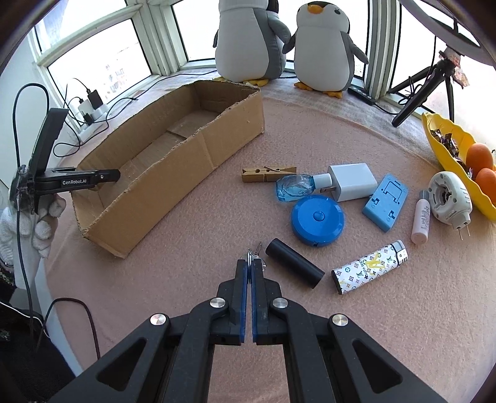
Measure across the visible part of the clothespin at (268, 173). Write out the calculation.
Actual span ≈ 5.8 cm
Edges: (240, 174), (295, 173)
Apparent span = √((295 - 240)² + (174 - 173)²) = 55 px
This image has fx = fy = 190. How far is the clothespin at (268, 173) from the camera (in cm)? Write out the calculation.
Depth = focal length × actual span / apparent span = 190 × 5.8 / 55 = 20.0 cm
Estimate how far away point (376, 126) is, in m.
0.245
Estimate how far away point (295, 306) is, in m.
0.075
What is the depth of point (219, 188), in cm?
21.0
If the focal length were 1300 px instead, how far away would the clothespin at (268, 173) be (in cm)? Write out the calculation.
Depth = focal length × actual span / apparent span = 1300 × 5.8 / 55 = 137.1 cm
